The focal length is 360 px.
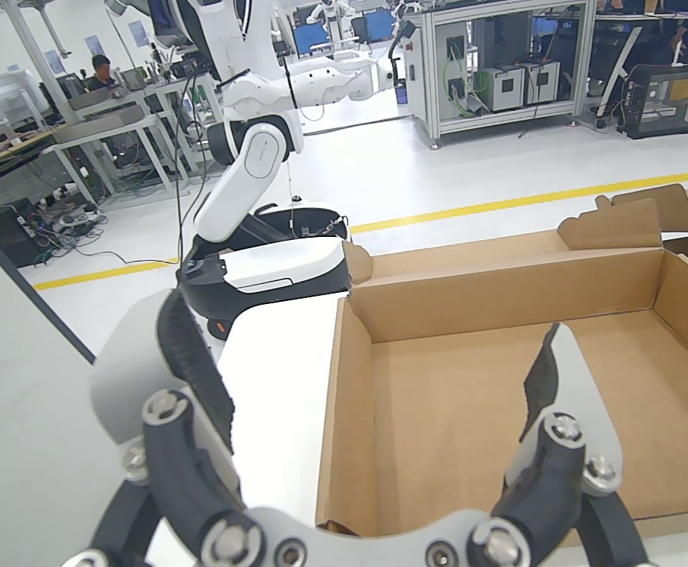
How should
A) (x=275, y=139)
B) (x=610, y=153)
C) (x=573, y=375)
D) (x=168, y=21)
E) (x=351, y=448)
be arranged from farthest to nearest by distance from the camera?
(x=610, y=153) → (x=275, y=139) → (x=168, y=21) → (x=351, y=448) → (x=573, y=375)

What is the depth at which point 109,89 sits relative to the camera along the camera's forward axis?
133.47 inches

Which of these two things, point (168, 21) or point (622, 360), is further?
point (168, 21)

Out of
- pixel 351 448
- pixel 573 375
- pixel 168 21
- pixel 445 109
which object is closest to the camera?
pixel 573 375

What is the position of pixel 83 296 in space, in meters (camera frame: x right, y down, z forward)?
(-1.603, 0.082, 2.224)

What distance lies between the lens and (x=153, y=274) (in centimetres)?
224.2

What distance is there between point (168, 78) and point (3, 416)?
3780mm

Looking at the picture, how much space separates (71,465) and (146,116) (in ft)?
12.315

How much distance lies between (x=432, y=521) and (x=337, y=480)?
81mm

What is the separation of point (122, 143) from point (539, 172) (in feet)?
13.173

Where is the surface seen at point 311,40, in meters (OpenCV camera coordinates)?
(-0.418, -3.163, 4.775)

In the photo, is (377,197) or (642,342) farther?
(377,197)

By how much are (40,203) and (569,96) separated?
4958mm

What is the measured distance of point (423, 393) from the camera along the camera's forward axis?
312 millimetres

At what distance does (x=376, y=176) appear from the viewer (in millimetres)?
2746

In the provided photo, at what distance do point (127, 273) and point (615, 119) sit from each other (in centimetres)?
384.4

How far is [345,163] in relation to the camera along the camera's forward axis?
3.092m

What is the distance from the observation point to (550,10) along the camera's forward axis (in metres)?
2.959

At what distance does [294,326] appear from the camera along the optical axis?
442 millimetres

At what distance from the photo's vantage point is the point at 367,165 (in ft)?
9.650

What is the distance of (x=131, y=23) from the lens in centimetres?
471.8

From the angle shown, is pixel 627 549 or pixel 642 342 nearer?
pixel 627 549

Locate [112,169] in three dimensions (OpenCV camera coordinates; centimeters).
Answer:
(-248.3, -122.0, 394.1)
